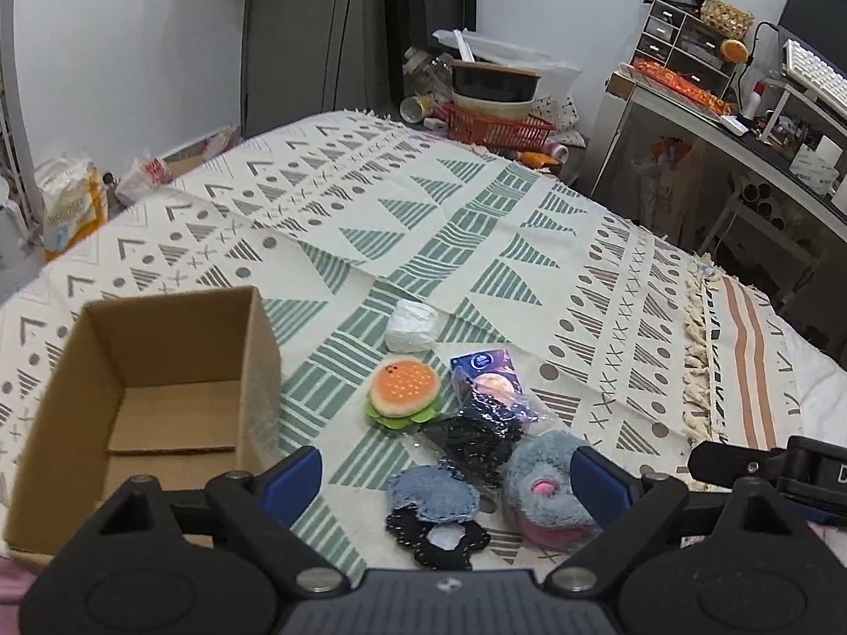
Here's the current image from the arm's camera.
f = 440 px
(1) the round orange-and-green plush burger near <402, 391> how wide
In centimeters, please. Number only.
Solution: 5.0
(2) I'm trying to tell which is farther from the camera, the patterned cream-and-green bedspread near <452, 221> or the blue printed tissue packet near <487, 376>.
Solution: patterned cream-and-green bedspread
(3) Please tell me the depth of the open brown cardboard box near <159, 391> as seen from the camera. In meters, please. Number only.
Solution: 0.309
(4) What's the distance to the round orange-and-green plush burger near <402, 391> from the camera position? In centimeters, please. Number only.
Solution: 32.1
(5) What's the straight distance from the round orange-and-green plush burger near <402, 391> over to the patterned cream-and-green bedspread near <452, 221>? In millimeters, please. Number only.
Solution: 297
